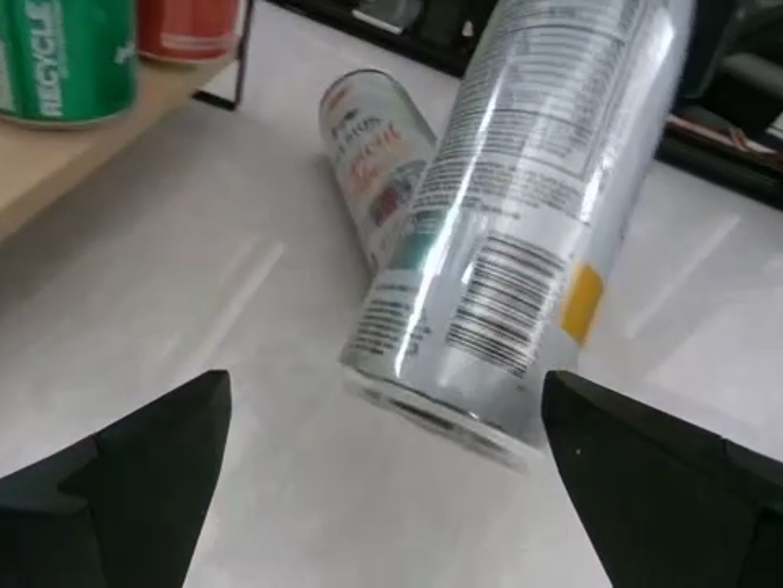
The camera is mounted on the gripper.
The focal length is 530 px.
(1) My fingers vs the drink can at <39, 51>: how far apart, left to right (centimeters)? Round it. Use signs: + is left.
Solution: 11
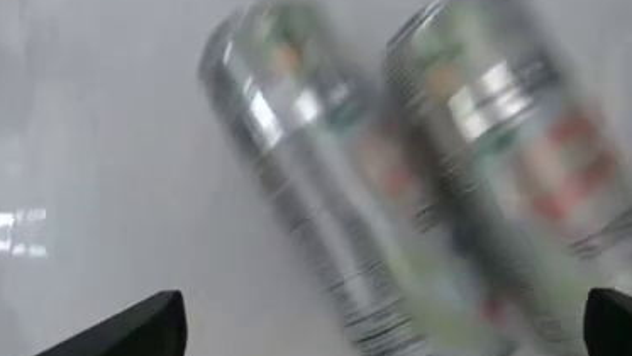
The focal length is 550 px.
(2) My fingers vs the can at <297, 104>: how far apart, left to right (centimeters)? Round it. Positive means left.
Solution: 3
